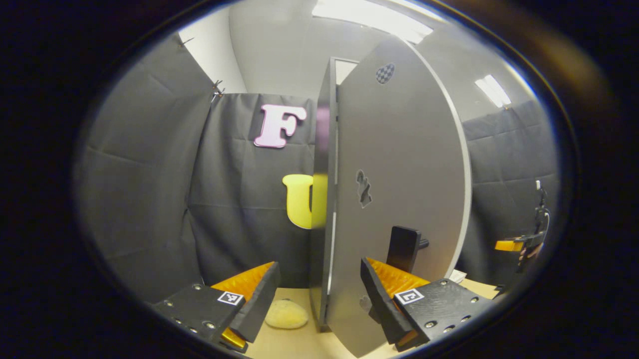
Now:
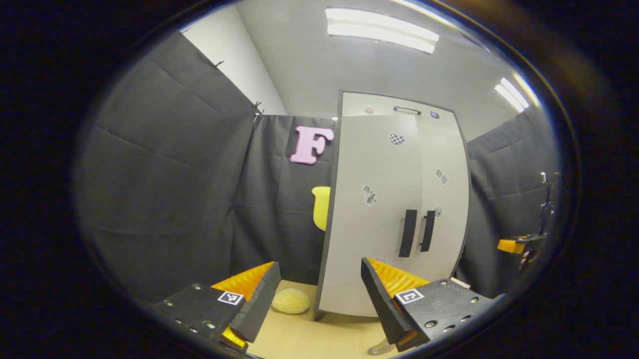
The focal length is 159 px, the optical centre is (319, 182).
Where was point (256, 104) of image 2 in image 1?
[217, 83]
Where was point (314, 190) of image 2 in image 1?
[285, 179]
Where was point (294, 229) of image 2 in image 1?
[266, 229]
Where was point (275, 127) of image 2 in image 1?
[236, 106]
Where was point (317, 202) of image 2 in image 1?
[289, 194]
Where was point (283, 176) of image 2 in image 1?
[246, 164]
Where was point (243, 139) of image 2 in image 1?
[198, 122]
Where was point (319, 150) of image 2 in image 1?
[289, 132]
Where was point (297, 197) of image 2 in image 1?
[264, 189]
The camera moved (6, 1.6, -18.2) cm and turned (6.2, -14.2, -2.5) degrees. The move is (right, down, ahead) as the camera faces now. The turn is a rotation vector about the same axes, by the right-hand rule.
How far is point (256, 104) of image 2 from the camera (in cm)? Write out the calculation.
Match in image 1: (217, 83)
Lens distortion: too large to triangulate
Depth by eye ~ 120.5 cm
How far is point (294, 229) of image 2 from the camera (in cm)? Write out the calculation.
Match in image 1: (266, 229)
Lens distortion: too large to triangulate
Depth by eye ~ 95.0 cm
